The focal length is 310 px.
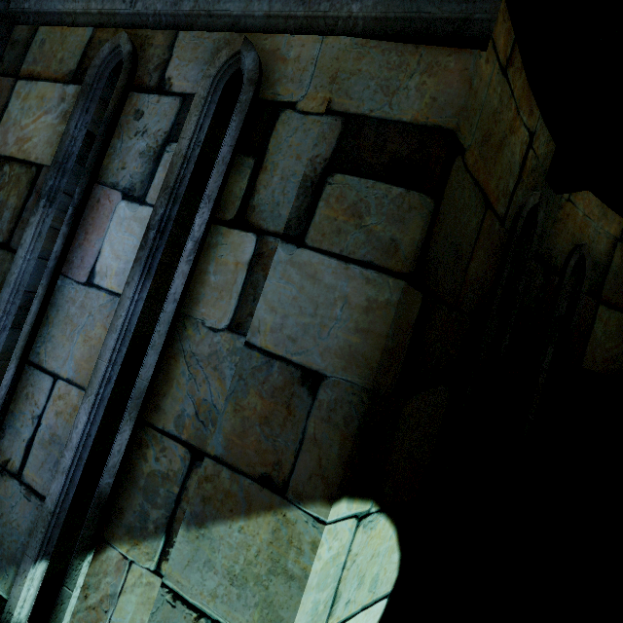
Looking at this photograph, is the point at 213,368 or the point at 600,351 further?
the point at 600,351

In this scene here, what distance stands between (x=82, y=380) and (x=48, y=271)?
748 millimetres

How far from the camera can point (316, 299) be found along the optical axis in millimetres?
1542

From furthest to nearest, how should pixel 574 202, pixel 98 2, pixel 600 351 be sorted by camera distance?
1. pixel 600 351
2. pixel 574 202
3. pixel 98 2

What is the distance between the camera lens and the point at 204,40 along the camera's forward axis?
196cm

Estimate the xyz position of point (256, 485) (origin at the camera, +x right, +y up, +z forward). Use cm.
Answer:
(-26, -83, 149)

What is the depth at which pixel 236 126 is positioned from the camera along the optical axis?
1.75 metres

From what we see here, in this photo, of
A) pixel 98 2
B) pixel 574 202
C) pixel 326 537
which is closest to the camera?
pixel 326 537

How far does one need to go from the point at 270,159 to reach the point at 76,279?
1432mm

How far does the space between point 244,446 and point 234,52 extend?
87.0 inches

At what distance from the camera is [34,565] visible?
1.71 metres

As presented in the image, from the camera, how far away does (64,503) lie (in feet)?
5.74

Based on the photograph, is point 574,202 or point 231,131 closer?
point 231,131

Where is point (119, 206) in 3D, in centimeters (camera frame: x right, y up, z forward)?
(-121, 66, 196)

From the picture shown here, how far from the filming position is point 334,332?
4.92ft

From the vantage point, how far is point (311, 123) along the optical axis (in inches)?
66.0

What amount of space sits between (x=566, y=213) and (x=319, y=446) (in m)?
2.77

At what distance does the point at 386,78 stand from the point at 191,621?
2.85m

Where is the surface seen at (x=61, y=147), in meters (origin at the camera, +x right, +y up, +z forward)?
(-1.69, 1.11, 2.11)

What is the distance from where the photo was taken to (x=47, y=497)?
1736 millimetres

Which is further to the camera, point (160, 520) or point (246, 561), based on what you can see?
point (160, 520)

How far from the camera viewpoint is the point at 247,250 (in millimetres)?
1671

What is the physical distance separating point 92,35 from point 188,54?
92 centimetres
